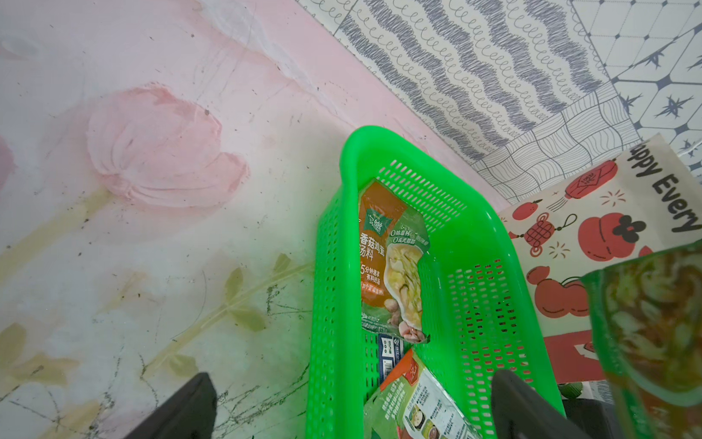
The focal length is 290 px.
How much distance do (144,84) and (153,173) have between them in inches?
3.11

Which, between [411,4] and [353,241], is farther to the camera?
[411,4]

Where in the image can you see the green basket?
(325,285)

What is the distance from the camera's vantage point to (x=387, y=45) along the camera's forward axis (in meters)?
0.51

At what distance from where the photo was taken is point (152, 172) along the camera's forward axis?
218mm

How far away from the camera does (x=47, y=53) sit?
205 millimetres

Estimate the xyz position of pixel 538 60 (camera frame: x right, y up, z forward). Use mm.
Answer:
(325, 257, 497)

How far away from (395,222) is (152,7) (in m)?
0.31

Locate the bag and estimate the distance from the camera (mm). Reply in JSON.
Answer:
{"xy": [593, 223], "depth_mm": 316}

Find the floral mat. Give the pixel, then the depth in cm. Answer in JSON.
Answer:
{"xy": [126, 240], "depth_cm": 19.2}

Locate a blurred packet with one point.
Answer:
(676, 313)

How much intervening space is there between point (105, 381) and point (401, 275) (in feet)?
0.81

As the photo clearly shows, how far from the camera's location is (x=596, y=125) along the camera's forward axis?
57.7 centimetres

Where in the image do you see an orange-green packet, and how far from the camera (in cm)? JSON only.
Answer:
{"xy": [387, 264], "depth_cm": 30.9}

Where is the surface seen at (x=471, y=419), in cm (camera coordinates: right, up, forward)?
(13.1, -20.3, 30.6)

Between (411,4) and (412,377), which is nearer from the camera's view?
(412,377)

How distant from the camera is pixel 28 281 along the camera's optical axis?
156mm

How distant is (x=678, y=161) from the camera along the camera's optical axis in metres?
0.28

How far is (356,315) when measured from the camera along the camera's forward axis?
16.5cm

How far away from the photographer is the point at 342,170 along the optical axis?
21.1 centimetres

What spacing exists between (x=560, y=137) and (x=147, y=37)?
71.7 centimetres

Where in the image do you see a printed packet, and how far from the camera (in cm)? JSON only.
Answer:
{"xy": [419, 422], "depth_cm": 27.2}

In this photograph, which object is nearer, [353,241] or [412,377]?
[353,241]
